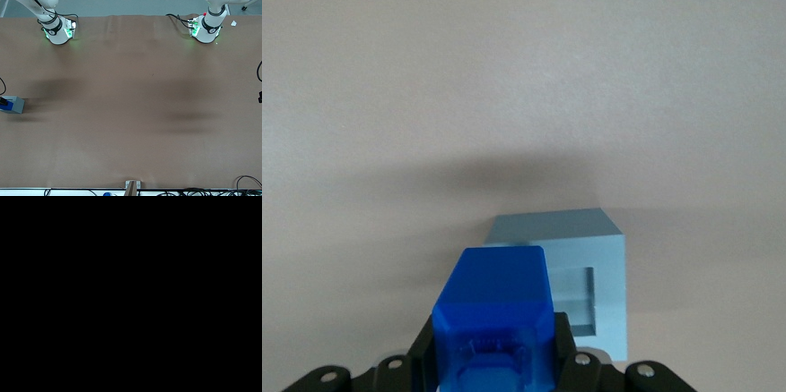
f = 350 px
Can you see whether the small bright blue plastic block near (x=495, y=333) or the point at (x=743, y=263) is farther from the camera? the point at (x=743, y=263)
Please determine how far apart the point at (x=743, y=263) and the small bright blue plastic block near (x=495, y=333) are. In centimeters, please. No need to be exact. 27 centimetres
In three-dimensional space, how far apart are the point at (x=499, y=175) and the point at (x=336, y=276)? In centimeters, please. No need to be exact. 18 centimetres
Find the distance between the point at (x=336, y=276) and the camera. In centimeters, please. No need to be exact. 31 centimetres
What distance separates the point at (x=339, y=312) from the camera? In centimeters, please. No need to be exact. 32 centimetres
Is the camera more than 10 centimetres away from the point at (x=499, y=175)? yes
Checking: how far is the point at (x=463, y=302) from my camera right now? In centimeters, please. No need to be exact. 13 centimetres
